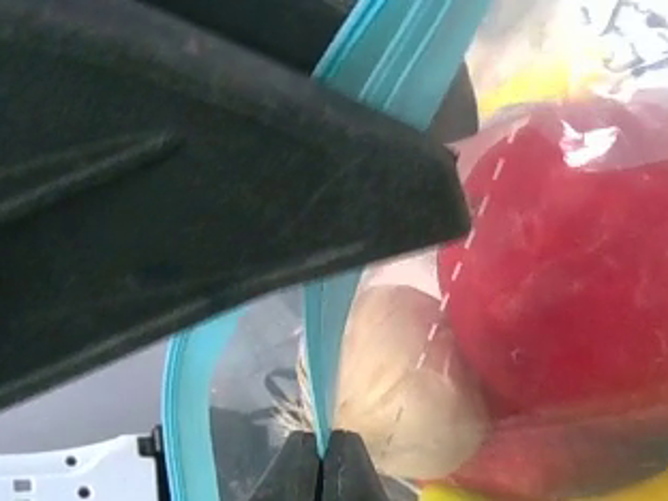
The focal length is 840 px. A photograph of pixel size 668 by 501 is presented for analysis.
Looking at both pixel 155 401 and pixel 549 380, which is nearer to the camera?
pixel 549 380

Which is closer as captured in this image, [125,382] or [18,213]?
[18,213]

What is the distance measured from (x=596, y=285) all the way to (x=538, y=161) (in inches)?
1.14

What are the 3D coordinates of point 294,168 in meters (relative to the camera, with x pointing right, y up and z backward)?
(-0.005, 0.009, -0.100)

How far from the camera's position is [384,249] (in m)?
0.11

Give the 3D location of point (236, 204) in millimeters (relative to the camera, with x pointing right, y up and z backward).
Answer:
(-12, 5, -104)

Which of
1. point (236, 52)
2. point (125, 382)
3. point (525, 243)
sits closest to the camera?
point (236, 52)

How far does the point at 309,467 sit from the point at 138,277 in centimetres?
3.6

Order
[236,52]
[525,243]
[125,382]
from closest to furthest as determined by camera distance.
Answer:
[236,52]
[525,243]
[125,382]

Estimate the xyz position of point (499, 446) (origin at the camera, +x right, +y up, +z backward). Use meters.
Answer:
(0.036, -0.042, -0.178)

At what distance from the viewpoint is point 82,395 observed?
74.9 centimetres

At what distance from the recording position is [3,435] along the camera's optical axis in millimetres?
733

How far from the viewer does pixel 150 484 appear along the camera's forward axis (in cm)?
44.1

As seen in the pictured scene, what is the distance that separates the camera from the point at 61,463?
43.6cm

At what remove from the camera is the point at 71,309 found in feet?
0.37

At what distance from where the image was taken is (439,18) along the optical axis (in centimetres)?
11.1

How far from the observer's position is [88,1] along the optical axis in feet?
0.30

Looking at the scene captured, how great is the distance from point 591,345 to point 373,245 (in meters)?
0.08

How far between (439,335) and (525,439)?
0.096 feet

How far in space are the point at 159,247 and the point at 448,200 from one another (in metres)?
0.04

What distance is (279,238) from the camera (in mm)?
107

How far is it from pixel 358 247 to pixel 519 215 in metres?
0.08

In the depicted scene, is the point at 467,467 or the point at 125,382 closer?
the point at 467,467
